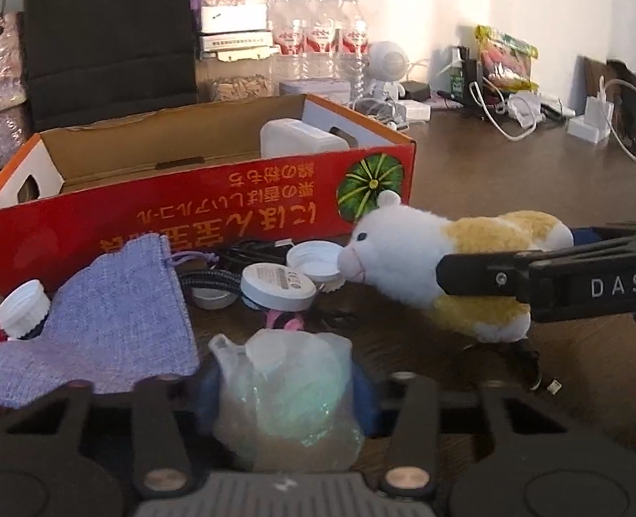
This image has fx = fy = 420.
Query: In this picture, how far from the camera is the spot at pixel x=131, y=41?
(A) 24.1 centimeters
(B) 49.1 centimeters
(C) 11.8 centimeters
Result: (B) 49.1 centimeters
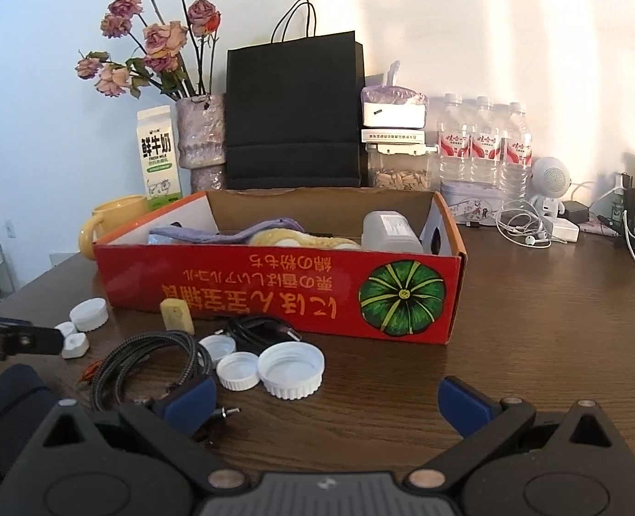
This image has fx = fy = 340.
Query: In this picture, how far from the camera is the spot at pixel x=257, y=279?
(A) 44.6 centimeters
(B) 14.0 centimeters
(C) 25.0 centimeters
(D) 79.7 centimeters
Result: (C) 25.0 centimeters
